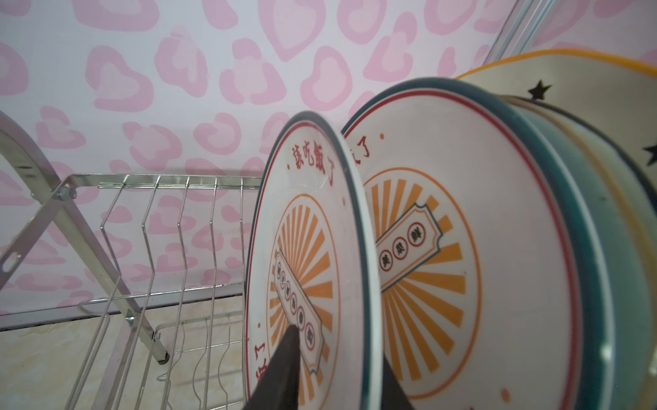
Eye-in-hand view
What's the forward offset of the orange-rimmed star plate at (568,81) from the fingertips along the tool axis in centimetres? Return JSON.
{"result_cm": 7.2}

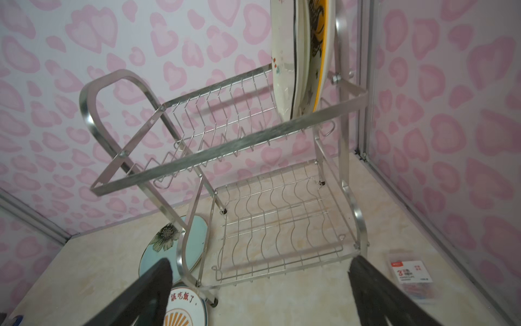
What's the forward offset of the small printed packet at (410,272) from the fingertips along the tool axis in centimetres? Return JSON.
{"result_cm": 13.1}

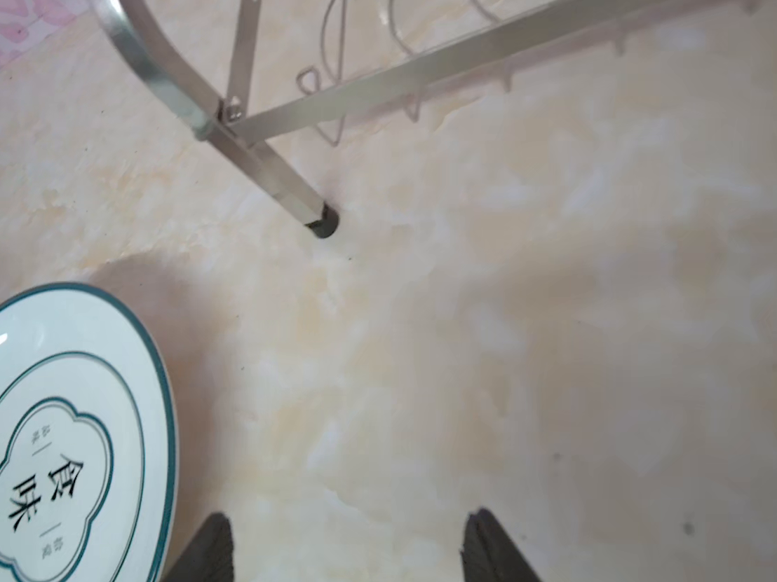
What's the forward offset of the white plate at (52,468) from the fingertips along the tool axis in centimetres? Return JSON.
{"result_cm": 11.5}

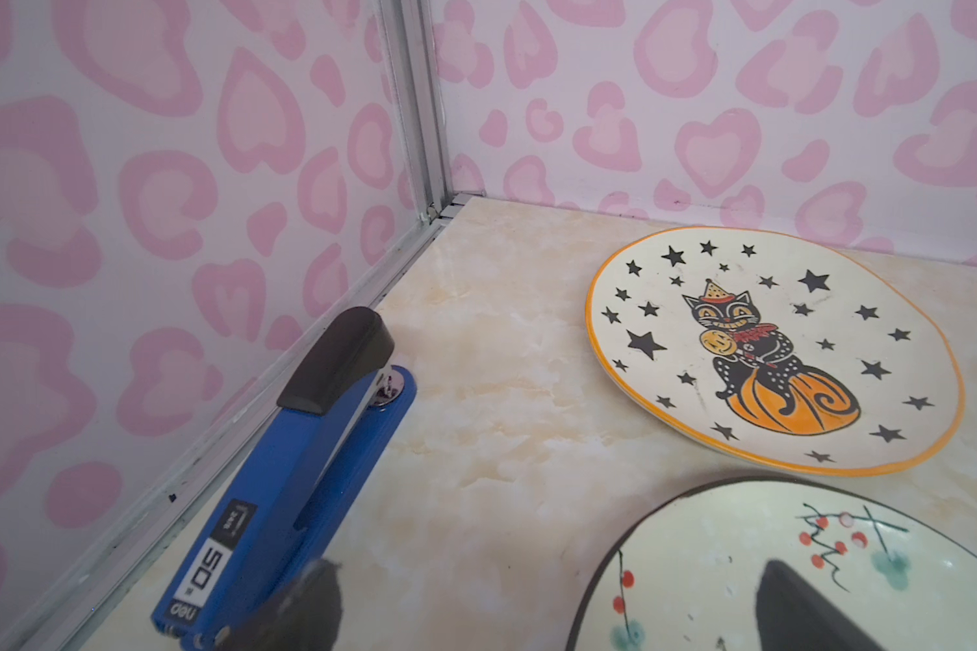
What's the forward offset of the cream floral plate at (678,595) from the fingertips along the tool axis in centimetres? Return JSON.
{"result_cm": 5.3}

